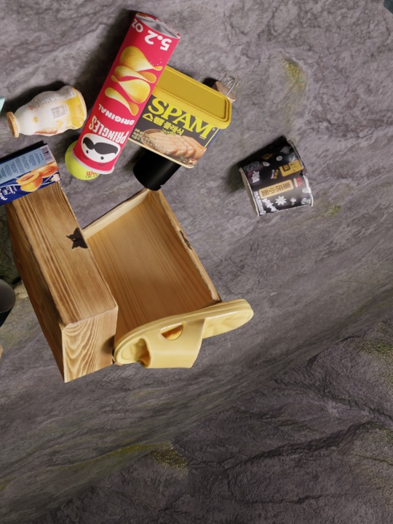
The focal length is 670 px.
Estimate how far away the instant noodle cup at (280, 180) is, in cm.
132.4
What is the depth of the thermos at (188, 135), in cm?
111.9
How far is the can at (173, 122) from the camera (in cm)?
102.4
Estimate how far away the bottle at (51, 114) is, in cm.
94.7
